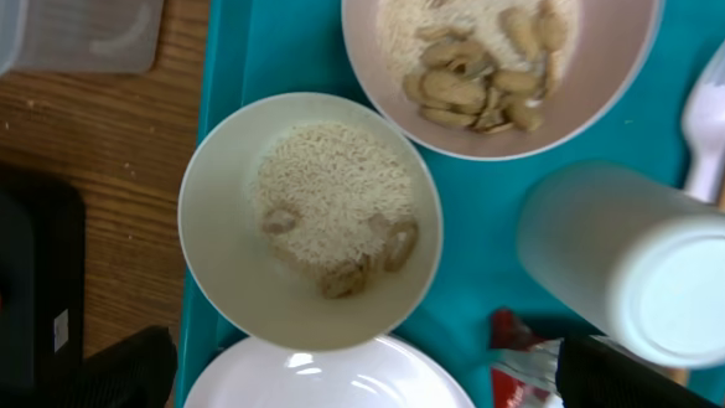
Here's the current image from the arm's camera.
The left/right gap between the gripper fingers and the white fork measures 0.170 metres to the right.
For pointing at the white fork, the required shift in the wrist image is up.
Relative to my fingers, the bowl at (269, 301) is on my left.
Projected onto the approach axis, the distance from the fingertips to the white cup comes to 0.044 metres.
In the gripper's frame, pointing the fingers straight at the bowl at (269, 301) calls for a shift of 0.051 metres to the left and 0.065 metres down.
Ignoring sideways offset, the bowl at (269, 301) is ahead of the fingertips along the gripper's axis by 0.096 metres.
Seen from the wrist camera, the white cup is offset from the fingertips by 0.094 metres to the right.
